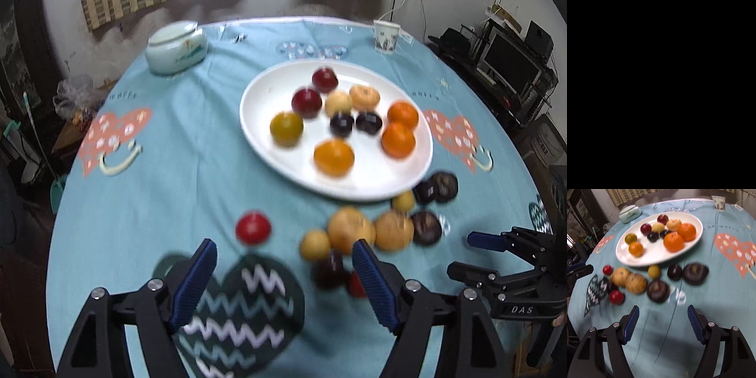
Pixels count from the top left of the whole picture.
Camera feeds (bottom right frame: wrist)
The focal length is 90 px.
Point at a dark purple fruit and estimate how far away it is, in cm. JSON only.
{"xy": [658, 290], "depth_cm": 14.7}
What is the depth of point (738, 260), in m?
0.14
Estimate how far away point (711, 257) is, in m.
0.17
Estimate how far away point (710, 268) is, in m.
0.16
